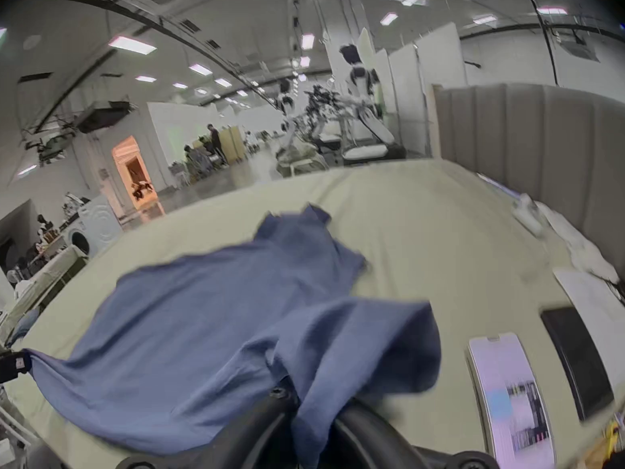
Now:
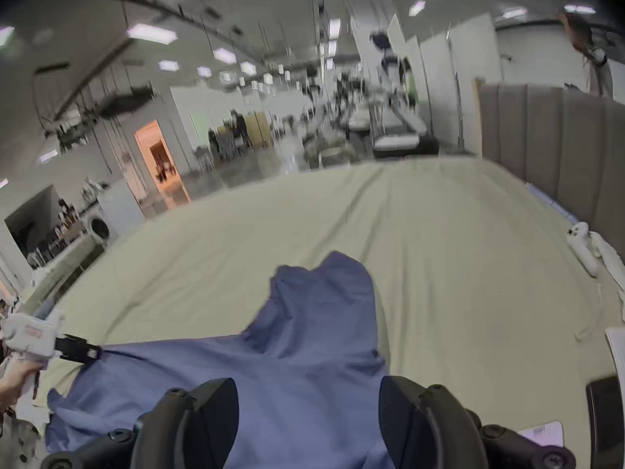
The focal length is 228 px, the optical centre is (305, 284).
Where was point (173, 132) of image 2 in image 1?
[150, 148]
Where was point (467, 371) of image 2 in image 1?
[418, 301]
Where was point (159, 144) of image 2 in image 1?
[135, 160]
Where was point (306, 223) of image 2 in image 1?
hidden
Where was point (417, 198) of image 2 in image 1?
[376, 192]
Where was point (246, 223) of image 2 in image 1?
[228, 221]
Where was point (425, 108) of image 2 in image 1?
[393, 119]
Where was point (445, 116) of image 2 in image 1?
[413, 126]
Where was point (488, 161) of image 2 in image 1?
[444, 160]
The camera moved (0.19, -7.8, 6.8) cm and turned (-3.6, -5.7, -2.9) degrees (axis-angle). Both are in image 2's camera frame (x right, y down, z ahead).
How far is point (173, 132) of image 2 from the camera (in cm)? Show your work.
Match in image 1: (150, 148)
Lens distortion: too large to triangulate
Depth by eye ≈ 527.4 cm
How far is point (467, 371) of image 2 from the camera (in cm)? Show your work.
Match in image 1: (418, 301)
Lens distortion: too large to triangulate
Depth by eye ≈ 18.9 cm
